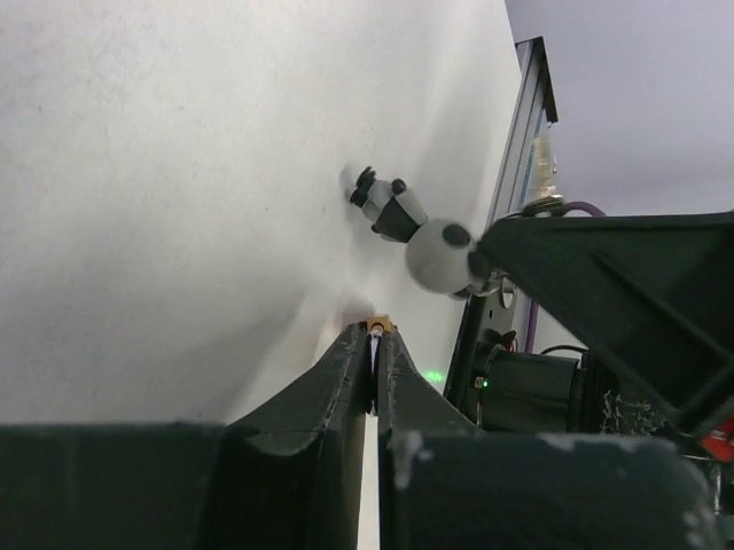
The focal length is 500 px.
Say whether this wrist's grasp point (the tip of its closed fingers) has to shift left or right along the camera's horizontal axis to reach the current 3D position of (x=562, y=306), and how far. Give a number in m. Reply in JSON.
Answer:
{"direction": "right", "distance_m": 0.060}

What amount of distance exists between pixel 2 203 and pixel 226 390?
7.0 cm

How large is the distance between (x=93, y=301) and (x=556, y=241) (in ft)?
0.422

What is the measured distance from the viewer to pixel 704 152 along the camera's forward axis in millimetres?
459

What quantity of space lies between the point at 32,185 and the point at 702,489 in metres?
0.110

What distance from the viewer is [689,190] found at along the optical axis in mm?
497

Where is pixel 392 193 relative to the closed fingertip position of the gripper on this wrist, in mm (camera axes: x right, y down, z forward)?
(8, -49, 33)

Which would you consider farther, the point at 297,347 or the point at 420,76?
the point at 420,76

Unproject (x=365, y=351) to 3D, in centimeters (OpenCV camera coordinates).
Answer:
(0.0, 2.0, 13.0)

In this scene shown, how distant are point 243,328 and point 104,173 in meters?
0.055

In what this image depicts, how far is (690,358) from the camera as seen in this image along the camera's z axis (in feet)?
0.463

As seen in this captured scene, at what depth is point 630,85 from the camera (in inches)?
16.89

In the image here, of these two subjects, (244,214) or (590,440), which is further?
(244,214)

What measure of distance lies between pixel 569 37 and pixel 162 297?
0.417 meters

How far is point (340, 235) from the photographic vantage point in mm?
183

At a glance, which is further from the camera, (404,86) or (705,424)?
(404,86)

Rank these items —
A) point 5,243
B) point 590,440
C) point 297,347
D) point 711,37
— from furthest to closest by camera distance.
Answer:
point 711,37 → point 297,347 → point 5,243 → point 590,440

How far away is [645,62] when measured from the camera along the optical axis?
40.6 centimetres

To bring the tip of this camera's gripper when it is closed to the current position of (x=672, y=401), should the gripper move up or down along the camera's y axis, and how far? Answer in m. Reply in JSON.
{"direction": "down", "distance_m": 0.018}

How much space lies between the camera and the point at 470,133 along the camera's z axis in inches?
11.70

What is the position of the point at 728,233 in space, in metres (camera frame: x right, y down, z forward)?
(0.107, -0.012, 0.140)

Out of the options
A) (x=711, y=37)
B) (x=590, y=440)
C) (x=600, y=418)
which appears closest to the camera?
(x=590, y=440)

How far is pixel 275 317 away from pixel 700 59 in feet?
1.395

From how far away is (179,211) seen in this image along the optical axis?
0.123 metres

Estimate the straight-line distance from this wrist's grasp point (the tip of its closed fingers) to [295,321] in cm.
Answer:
2.9

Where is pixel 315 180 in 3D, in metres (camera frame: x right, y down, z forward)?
(-0.017, -0.032, 0.169)

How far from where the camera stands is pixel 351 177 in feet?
0.614
